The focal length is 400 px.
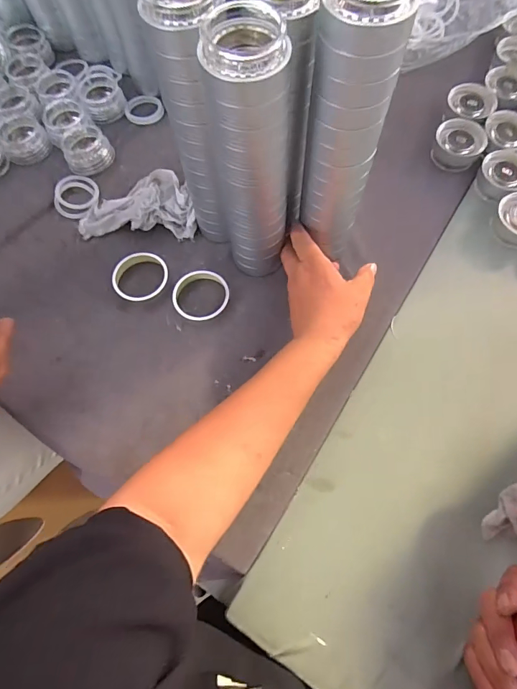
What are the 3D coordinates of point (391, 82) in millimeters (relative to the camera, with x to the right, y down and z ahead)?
(101, -199, 301)

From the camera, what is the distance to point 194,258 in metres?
0.506

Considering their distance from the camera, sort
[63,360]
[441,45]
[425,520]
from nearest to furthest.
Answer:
[425,520], [63,360], [441,45]

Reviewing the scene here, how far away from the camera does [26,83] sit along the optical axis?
576mm

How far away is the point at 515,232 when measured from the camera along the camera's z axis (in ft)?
1.607

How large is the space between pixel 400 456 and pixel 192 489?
0.224 meters

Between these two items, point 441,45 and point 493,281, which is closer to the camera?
point 493,281

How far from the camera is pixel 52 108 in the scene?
548 mm

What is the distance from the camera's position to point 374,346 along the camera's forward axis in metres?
0.466

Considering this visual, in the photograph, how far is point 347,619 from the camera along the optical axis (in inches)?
14.71

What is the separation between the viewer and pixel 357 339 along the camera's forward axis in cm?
46.7

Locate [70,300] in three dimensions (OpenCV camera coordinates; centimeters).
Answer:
(-22.2, -5.2, 47.9)

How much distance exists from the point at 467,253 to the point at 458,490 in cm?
28.4

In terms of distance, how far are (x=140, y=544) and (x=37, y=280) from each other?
35.4 centimetres

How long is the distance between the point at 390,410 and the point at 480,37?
0.554 m

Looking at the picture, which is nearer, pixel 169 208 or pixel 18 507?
pixel 169 208

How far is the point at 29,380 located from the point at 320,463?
0.329m

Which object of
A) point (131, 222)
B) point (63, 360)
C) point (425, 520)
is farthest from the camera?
point (131, 222)

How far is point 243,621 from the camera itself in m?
0.374

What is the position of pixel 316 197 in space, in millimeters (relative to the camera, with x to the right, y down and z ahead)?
(60, -151, 409)

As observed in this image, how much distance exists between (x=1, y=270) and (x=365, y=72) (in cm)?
45.3

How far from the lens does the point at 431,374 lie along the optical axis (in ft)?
1.476

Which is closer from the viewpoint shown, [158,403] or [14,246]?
[158,403]
